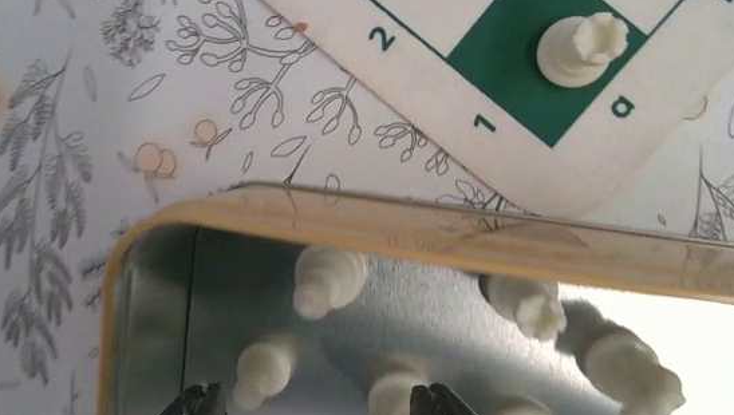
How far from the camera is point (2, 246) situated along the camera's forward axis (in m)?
0.18

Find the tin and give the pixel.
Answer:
(403,225)

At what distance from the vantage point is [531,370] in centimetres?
16.9

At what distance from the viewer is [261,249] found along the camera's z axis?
0.17 m

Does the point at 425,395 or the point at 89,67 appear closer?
the point at 425,395

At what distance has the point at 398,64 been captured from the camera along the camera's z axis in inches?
6.43

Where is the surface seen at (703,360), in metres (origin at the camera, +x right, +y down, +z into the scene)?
(0.090, 0.041, 0.164)

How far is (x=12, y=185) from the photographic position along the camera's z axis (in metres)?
0.18

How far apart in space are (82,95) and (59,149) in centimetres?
1.9

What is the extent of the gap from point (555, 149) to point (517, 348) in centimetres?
5.6

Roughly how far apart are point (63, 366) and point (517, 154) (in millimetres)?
160

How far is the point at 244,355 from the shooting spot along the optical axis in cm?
16.9

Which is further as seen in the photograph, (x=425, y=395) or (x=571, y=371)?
(x=571, y=371)

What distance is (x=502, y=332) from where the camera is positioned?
0.17 meters

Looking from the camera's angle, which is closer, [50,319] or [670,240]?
[670,240]

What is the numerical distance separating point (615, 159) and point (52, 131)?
16.7 centimetres

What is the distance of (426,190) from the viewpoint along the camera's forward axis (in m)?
0.17

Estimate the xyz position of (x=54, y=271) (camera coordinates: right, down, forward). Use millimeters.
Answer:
(-103, 21, 181)
